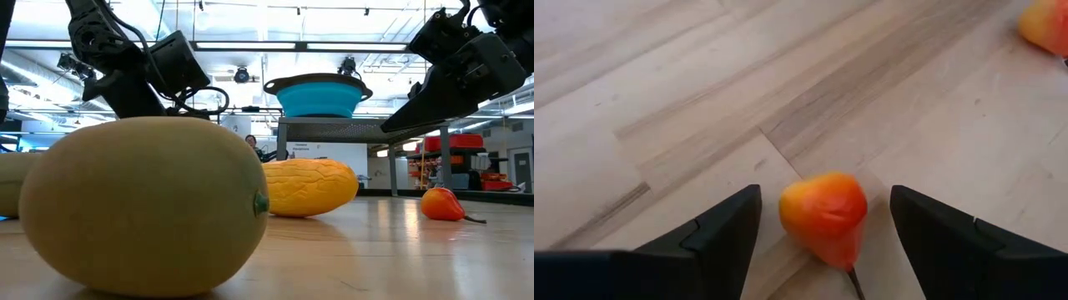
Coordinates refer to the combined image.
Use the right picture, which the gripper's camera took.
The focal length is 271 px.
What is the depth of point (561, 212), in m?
0.106
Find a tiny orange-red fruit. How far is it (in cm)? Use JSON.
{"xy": [824, 218], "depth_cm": 8.8}
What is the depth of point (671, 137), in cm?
12.0
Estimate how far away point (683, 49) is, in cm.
13.7
